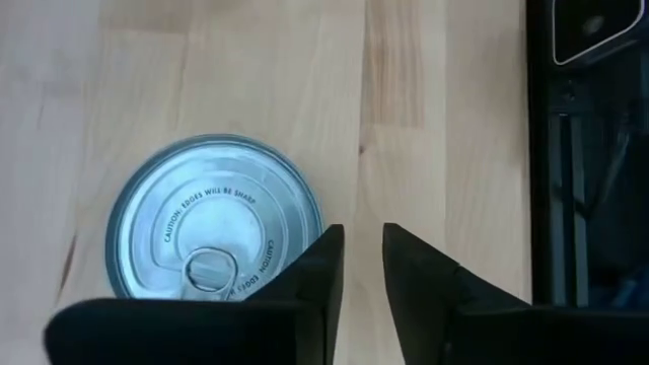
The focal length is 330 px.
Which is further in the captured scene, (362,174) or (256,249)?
(362,174)

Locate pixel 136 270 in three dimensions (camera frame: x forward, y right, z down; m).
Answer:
(0.125, -0.073, 0.032)

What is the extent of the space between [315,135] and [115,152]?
101 millimetres

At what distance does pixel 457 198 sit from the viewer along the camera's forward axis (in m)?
0.17

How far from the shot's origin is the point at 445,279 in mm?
69

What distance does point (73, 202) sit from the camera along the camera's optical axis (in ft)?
0.52

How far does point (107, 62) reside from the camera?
168mm

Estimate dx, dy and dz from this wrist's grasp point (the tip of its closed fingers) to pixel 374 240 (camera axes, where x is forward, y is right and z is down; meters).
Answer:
(0.058, 0.014, 0.009)

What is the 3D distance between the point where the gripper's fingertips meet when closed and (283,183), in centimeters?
4.2

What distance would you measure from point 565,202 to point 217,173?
0.569 feet

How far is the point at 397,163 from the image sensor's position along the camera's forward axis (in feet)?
0.57

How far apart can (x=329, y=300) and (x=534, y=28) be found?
20.3 centimetres

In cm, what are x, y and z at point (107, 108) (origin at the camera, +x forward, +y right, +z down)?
(16.6, -11.2, -3.9)

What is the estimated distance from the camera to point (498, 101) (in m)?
0.18

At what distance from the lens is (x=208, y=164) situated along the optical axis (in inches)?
5.14

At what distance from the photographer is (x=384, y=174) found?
6.76 inches

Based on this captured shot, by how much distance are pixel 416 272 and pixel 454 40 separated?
15.9 centimetres

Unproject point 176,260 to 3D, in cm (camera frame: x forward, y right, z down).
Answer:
(12.7, -5.8, 2.9)

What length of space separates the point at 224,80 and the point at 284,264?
0.10 metres

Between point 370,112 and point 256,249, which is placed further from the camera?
point 370,112

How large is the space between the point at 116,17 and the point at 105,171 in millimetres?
82

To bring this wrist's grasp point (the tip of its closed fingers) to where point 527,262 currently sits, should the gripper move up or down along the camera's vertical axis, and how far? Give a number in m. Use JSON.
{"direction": "down", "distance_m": 0.021}

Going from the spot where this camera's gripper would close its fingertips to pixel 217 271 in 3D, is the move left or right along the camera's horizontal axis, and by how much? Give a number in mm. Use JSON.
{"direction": "left", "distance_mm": 53}

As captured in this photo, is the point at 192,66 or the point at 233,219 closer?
the point at 233,219

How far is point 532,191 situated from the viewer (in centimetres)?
17.6
